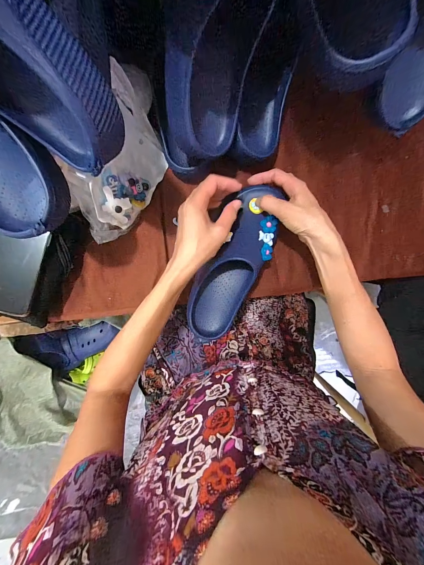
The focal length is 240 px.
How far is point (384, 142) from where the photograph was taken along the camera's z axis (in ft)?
1.335

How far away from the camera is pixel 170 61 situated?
26.4 centimetres

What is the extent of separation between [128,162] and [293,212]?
244 millimetres

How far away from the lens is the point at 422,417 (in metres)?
0.278

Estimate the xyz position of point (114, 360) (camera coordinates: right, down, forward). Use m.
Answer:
(-0.130, 0.104, 0.316)

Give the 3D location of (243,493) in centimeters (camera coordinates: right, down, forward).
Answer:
(2.4, 16.4, 18.3)

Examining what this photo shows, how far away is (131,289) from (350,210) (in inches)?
16.32

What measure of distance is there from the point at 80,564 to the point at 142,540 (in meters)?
0.044

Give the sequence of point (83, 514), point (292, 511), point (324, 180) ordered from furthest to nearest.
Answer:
point (324, 180)
point (83, 514)
point (292, 511)

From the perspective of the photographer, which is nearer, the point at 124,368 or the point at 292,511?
the point at 292,511

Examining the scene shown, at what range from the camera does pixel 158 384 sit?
45.9 cm

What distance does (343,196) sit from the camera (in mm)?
414

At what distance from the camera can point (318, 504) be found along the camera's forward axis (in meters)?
0.177

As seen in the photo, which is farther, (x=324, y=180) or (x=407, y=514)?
(x=324, y=180)

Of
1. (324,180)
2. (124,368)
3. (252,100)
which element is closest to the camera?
(124,368)

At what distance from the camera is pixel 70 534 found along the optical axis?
18.1 centimetres

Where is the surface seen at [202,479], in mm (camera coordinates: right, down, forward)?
(-8, 167, 201)

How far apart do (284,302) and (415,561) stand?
1.289 feet

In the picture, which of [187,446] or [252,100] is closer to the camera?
[187,446]

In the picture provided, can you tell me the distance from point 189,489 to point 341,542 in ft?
0.366

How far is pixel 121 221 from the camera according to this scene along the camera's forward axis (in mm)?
372

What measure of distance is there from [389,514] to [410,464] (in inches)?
2.87

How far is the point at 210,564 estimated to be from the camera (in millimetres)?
147
